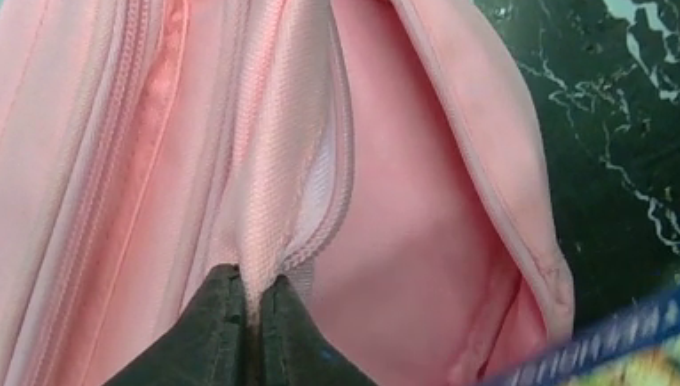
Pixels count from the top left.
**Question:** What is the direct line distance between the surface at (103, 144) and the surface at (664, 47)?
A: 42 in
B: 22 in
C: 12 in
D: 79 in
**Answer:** C

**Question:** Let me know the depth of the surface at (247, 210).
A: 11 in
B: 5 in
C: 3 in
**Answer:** B

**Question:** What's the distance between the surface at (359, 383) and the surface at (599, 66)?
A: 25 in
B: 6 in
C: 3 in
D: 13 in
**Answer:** D

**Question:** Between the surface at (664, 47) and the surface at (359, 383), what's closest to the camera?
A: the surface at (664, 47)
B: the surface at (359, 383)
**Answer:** B

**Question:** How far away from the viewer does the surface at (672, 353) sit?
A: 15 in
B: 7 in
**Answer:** B

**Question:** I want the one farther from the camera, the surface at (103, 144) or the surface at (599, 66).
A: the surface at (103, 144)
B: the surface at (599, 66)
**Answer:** B

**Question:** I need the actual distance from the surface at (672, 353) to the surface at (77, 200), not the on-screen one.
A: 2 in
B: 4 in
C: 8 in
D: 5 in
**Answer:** D

